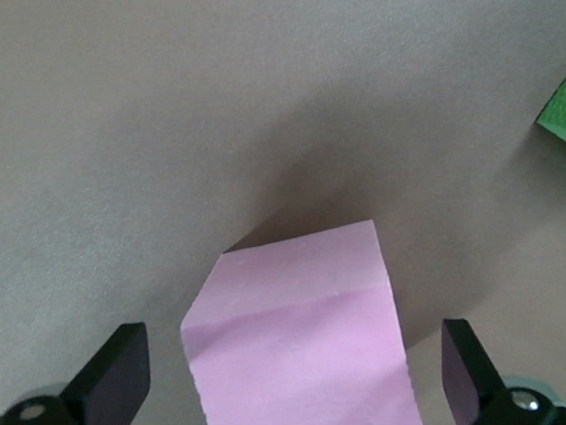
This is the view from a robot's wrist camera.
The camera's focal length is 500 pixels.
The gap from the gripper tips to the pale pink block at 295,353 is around 27 mm.
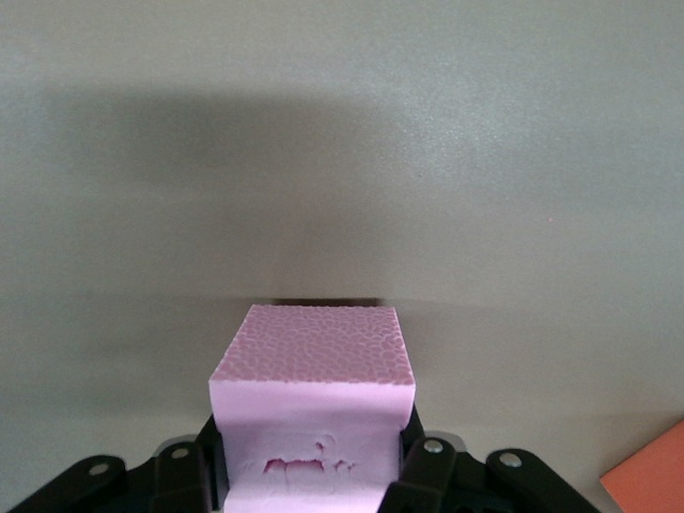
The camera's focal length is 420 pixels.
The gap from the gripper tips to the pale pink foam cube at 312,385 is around 53 mm.
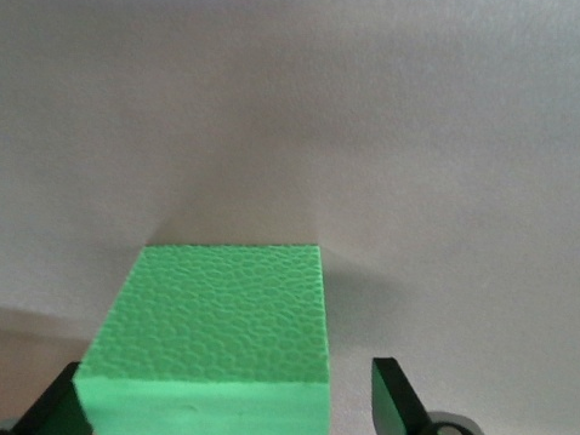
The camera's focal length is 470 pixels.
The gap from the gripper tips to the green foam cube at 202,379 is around 65 mm.
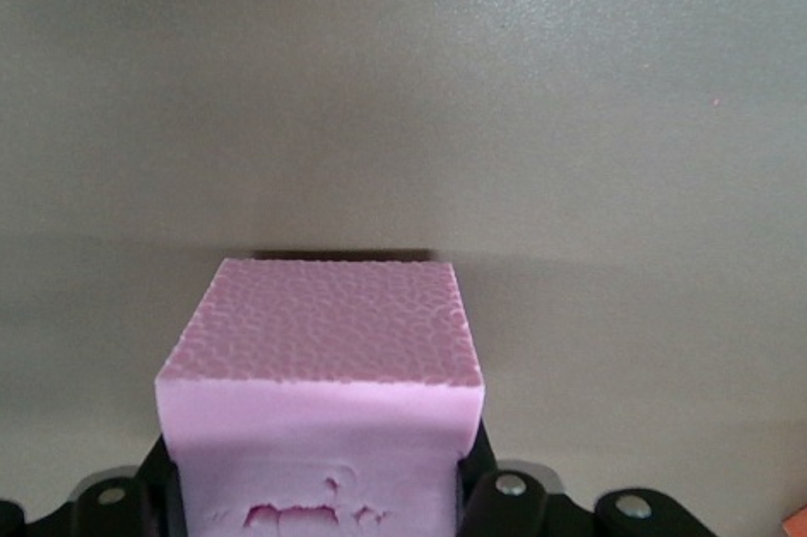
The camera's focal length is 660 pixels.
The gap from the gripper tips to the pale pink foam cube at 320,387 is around 52 mm.
